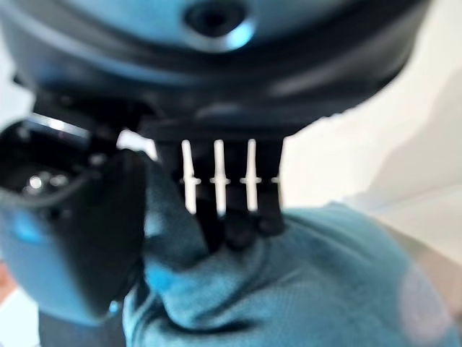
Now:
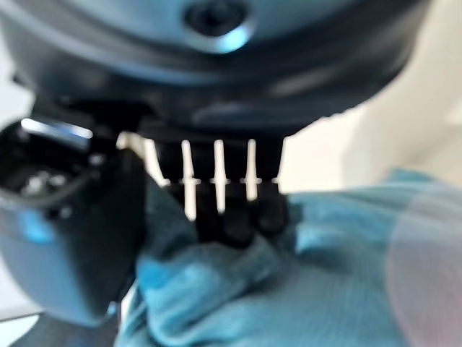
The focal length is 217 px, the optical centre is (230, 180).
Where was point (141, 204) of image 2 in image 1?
on the gripper
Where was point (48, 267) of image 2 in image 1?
on the gripper
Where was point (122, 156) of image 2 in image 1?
on the gripper
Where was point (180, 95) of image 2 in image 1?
on the gripper
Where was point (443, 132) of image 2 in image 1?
[413, 185]
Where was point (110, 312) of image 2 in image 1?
on the gripper
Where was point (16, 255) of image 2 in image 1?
on the gripper
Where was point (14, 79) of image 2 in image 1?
on the gripper
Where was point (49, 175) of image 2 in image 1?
on the gripper
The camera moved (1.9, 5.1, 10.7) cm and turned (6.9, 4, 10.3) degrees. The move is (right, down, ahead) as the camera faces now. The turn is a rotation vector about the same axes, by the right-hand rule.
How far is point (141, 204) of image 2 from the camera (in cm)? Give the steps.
Same point in image 1: it moves with the camera, so can't triangulate
Depth ≈ 8.4 cm
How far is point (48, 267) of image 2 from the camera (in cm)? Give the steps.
Same point in image 1: it moves with the camera, so can't triangulate
Depth ≈ 6.1 cm
